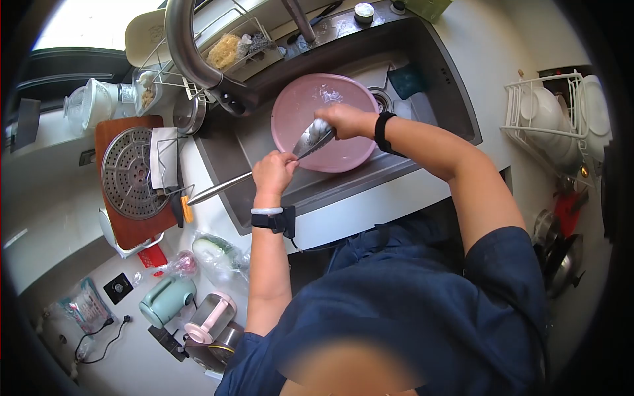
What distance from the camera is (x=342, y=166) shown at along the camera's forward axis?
22.70 inches

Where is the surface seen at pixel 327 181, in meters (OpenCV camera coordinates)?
(0.061, -0.034, 0.665)

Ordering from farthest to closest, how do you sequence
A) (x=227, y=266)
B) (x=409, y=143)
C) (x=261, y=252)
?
(x=227, y=266)
(x=261, y=252)
(x=409, y=143)

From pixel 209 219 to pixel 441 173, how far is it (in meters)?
0.634

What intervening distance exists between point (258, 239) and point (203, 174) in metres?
0.319

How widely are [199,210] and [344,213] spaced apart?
460 mm

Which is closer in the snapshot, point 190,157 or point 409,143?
point 409,143

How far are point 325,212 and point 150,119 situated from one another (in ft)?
1.874

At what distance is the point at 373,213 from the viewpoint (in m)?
0.481

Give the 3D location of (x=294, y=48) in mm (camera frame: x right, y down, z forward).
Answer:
(-37, -357, 413)

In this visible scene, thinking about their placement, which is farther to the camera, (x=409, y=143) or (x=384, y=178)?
(x=384, y=178)

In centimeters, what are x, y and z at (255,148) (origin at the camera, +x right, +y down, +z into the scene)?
(-19.5, -15.9, 71.5)

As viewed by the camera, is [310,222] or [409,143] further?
[310,222]

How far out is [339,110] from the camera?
1.281 feet

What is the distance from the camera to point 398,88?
565 millimetres

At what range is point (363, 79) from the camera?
593 millimetres

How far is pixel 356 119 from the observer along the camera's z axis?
371mm

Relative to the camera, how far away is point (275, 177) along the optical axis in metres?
0.400

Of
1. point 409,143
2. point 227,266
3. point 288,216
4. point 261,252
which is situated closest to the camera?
point 409,143

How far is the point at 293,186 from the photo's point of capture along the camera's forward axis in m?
0.678

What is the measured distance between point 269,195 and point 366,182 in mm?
238

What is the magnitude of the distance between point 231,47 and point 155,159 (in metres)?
0.367

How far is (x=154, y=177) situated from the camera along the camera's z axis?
0.457 m
